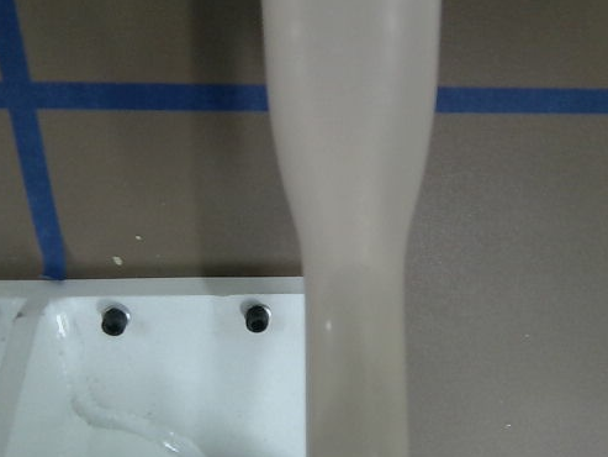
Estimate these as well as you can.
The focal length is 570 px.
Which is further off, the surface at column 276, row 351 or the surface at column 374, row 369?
The surface at column 276, row 351 is the more distant one.
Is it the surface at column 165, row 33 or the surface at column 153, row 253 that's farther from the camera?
The more distant is the surface at column 153, row 253.
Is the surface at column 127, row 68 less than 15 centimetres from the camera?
no
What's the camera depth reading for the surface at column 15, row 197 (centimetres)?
I'd say 22.7 centimetres.
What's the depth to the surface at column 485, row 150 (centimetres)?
Its depth is about 23.2 centimetres.
